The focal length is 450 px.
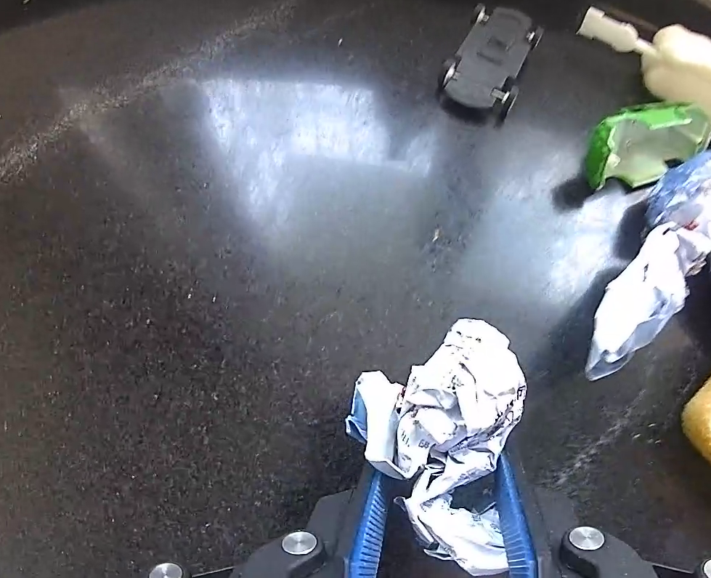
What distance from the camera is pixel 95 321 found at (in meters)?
0.16

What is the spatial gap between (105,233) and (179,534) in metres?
0.12

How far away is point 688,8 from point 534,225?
215 millimetres

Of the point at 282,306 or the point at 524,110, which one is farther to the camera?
the point at 524,110

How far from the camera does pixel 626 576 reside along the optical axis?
52mm

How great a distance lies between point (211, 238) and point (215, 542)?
11.3 centimetres

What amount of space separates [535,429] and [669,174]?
0.12m

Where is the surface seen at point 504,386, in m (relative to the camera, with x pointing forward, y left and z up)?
(0.100, -0.035, -0.023)

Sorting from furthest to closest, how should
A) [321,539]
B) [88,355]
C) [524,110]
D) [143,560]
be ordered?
[524,110] > [88,355] > [143,560] > [321,539]

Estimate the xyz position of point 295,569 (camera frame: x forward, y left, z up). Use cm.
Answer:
(6.7, 1.2, -4.8)

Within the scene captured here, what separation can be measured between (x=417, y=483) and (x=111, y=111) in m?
0.23

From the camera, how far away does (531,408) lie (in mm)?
147

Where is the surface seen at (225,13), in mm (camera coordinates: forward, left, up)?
(218, 82, 161)

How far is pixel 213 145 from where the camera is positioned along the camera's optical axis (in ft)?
0.61

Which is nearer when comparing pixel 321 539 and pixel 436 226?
pixel 321 539

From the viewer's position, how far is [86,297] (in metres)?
0.17

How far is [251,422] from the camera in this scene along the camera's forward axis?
149 mm

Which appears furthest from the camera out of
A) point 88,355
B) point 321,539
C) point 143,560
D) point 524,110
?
point 524,110

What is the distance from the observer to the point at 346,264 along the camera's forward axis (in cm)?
16.6

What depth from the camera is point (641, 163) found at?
0.17 meters

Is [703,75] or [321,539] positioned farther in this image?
[703,75]

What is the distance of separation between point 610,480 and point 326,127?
185 mm

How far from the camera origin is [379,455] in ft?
0.32
